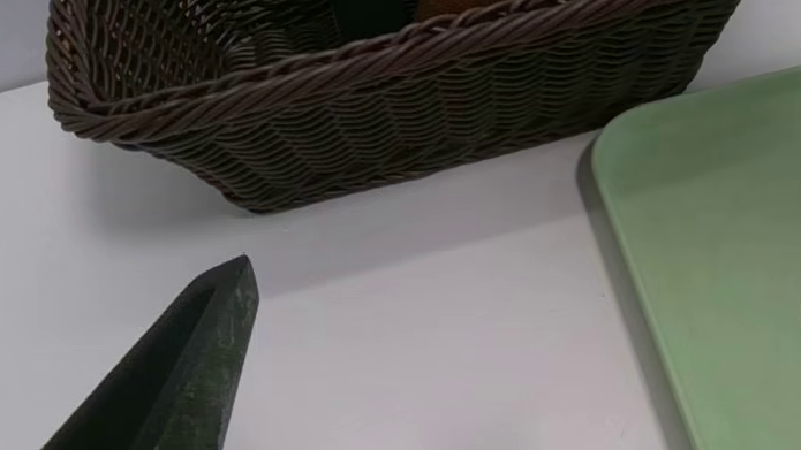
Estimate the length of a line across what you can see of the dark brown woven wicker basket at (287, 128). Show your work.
True size ≈ 27.4 cm
Edge pixels: (47, 48), (707, 48)
Apparent size = 707 - 47 = 660 px
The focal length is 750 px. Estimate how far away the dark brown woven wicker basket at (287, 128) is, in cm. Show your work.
Distance from the camera = focal length · true size / apparent size = 750 · 27.4 / 660 = 31.1 cm
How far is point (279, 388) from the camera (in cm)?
31.2
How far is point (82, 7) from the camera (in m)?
0.31
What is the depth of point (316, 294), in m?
0.34
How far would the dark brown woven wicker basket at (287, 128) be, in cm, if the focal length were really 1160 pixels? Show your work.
Distance from the camera = focal length · true size / apparent size = 1160 · 27.4 / 660 = 48.2 cm
